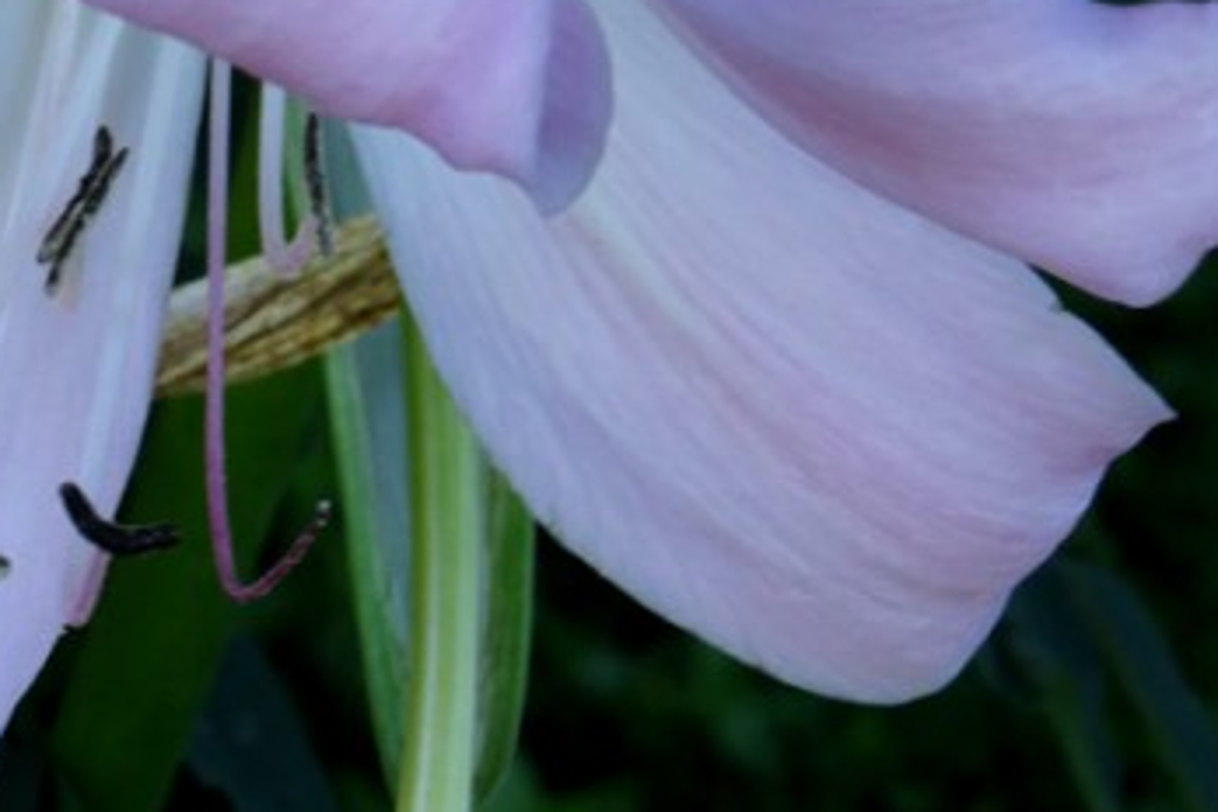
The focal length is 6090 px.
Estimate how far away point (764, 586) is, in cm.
39.5
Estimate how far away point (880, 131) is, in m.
0.35
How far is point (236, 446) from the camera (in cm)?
45.9
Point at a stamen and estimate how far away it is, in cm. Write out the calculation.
Pixel: (215, 365)
Edge pixels: (215, 71), (243, 603)
Span in pixels = √((243 - 215)² + (603 - 71)²) = 533 px
True span ≈ 3.9 cm
Distance = focal length · true span / span in pixels = 6090 · 3.9 / 533 = 44.6 cm
